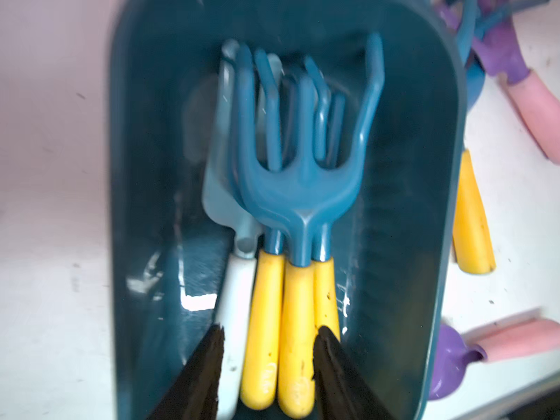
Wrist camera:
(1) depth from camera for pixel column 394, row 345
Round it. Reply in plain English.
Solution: The camera is separated from pixel column 394, row 345 by 16 cm.
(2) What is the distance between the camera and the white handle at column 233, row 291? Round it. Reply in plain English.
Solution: The range from the camera to the white handle at column 233, row 291 is 15 cm.
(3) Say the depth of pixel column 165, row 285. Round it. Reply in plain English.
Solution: The range from the camera to pixel column 165, row 285 is 15 cm.
